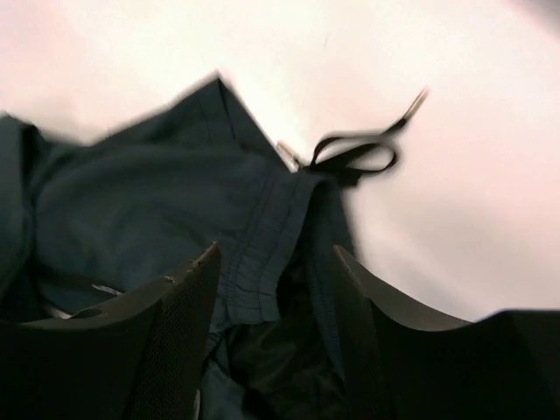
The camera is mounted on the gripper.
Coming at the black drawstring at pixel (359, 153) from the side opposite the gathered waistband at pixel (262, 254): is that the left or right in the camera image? right
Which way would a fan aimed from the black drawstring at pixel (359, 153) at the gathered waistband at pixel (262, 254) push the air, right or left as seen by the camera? left
